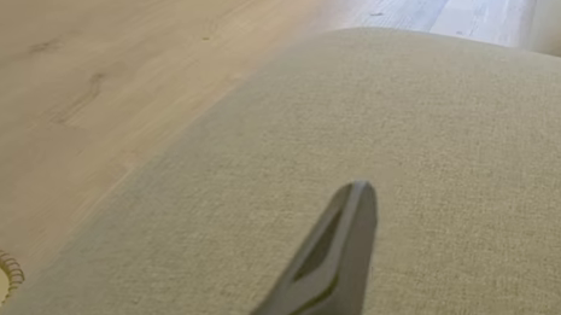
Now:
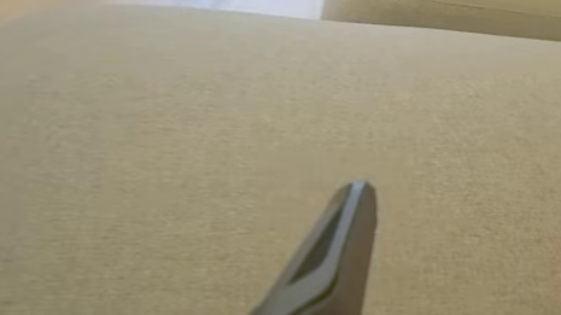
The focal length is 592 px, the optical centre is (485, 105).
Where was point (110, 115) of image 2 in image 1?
[423, 112]
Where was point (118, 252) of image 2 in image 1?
[454, 213]
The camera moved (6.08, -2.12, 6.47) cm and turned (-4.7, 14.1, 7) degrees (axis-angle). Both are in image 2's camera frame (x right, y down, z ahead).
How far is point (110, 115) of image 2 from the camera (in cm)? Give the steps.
In image 1: (423, 112)
Lens distortion: small
Without the rotation = (423, 112) rotated by (4.7, -14.1, -7) degrees = (267, 79)
Parallax in x = 267 - 110 = 157 px
Pixels from centre = 267 - 485 = -218 px
Depth = (focal length * move right - pixels from centre * move ahead) / parallax = (592 * 6.08 - (-218) * 6.47) / 157 = (3599.36 - (-1410.46)) / 157 = 5009.82 / 157 = 31.9 cm
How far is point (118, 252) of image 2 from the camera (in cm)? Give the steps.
In image 1: (454, 213)
Lens distortion: small
Without the rotation = (454, 213) rotated by (4.7, -14.1, -7) degrees = (316, 179)
Parallax in x = 316 - 118 = 198 px
Pixels from centre = 316 - 485 = -169 px
Depth = (focal length * move right - pixels from centre * move ahead) / parallax = (592 * 6.08 - (-169) * 6.47) / 198 = (3599.36 - (-1093.43)) / 198 = 4692.79 / 198 = 23.7 cm
